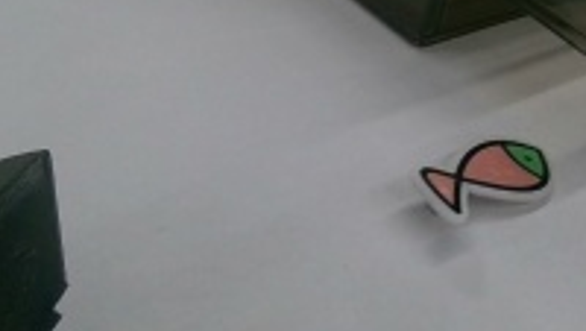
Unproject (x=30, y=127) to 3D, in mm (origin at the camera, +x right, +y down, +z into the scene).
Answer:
(-79, -11, 189)

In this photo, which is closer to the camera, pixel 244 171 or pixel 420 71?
pixel 244 171

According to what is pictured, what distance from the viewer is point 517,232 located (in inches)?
6.87

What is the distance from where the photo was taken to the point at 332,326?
0.147 meters

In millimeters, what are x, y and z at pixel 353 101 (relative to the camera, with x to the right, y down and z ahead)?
(20, -21, 213)

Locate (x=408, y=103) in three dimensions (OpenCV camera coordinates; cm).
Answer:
(3.9, -2.1, 21.4)

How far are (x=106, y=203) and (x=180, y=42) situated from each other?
0.267ft

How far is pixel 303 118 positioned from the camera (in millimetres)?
204

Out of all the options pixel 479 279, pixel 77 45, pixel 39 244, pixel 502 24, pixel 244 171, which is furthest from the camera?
pixel 502 24

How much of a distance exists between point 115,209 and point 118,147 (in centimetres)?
2.5

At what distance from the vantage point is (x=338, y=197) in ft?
0.586

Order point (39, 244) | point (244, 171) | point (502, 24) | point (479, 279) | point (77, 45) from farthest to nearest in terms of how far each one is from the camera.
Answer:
point (502, 24) → point (77, 45) → point (244, 171) → point (479, 279) → point (39, 244)

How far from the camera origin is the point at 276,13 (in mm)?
250

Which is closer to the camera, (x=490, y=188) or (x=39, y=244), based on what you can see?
(x=39, y=244)

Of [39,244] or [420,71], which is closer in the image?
[39,244]

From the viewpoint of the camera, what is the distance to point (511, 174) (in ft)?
0.598

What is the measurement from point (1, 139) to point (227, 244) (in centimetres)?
7.7

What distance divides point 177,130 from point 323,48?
0.070 metres

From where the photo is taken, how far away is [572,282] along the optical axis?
16.4 centimetres

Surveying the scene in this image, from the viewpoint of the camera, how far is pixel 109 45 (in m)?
0.224

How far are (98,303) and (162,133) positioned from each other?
6.2cm

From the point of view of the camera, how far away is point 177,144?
0.189m

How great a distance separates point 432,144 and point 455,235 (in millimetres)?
38
